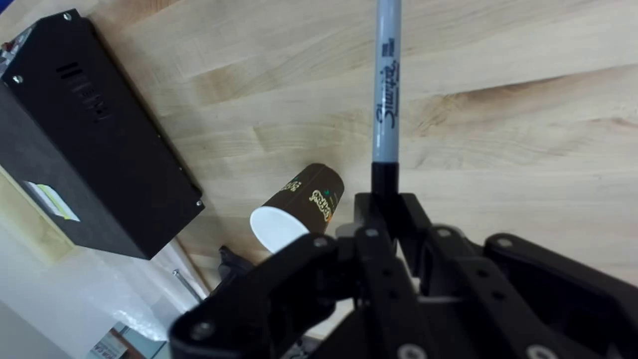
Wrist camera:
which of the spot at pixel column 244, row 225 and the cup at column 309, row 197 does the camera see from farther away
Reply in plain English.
Between the cup at column 309, row 197 and the spot at pixel column 244, row 225, the one that lies farther from the camera is the spot at pixel column 244, row 225.
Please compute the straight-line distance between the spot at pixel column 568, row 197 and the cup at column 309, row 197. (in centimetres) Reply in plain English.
As the crow flies, the spot at pixel column 568, row 197 to the cup at column 309, row 197 is 26.0 centimetres.
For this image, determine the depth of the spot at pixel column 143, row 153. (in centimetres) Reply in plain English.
The distance between the lens and the spot at pixel column 143, row 153 is 57.2 centimetres.
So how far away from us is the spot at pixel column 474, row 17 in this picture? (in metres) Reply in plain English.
The distance between the lens and the spot at pixel column 474, row 17 is 0.292 metres.
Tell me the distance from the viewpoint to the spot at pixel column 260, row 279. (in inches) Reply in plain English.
The estimated depth of the spot at pixel column 260, row 279 from the camera is 4.0 inches.
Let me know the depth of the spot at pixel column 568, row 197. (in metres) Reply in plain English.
The spot at pixel column 568, row 197 is at a depth of 0.345 metres.
